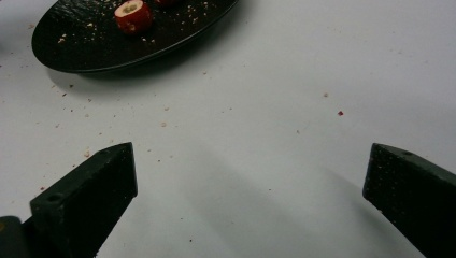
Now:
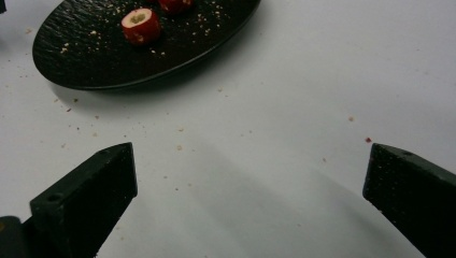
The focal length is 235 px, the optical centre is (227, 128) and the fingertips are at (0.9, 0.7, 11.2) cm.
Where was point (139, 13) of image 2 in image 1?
[131, 4]
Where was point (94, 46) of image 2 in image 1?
[89, 37]
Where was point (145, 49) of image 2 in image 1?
[137, 39]
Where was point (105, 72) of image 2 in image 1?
[98, 58]
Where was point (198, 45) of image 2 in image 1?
[185, 32]
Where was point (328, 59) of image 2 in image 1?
[309, 43]
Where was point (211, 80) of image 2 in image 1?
[197, 64]
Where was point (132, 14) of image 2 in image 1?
[125, 5]
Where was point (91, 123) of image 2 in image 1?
[84, 105]
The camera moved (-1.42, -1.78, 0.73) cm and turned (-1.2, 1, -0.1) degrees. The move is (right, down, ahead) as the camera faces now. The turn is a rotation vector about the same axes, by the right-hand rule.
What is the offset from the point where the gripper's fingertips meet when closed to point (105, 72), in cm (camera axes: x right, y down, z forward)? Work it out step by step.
Same point in image 1: (98, 58)
Lens distortion: small
With the camera's turn undone = (98, 58) rotated by (1.2, -1, 0.1) degrees = (92, 52)
Disparity in y = 52 − 72 = -20 px
Pixels from centre = 52 − 128 = -76 px
Depth = (focal length × move down − pixels from centre × move ahead) / disparity = (235 × (-1.78) − (-76) × 0.73) / (-20) = (-418.3 − (-55.48)) / (-20) = -362.82 / (-20) = 18.1 cm
Right of the camera = (x − centre x) × depth / focal length = (105 − 227) × 18.1 / 235 = -9.4 cm
Down from the camera = (y − centre y) × depth / focal length = (72 − 128) × 18.1 / 235 = -4.3 cm
Offset = (right, down, depth) − fingertips = (-9.4, -4.3, 18.1) − (0.9, 0.7, 11.2) = (-10.3, -5.0, 6.9) cm
If I closed now, would that point be between the fingertips? no
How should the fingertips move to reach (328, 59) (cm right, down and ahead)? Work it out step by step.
Same point in image 1: (309, 43)
Lens distortion: small
With the camera's turn undone = (309, 43) rotated by (1.2, -1, 0.1) degrees = (305, 38)
Disparity in x = 305 − 328 = -23 px
Pixels from centre = 305 − 227 = 78 px
Depth = (focal length × move right − pixels from centre × move ahead) / disparity = (235 × (-1.42) − 78 × 0.73) / (-23) = (-333.7 − 56.94) / (-23) = -390.64 / (-23) = 17.0 cm
Right of the camera = (x − centre x) × depth / focal length = (328 − 227) × 17.0 / 235 = 7.3 cm
Down from the camera = (y − centre y) × depth / focal length = (59 − 128) × 17.0 / 235 = -5.0 cm
Offset = (right, down, depth) − fingertips = (7.3, -5.0, 17.0) − (0.9, 0.7, 11.2) = (6.4, -5.7, 5.8) cm
If I closed now, would that point be between the fingertips? no
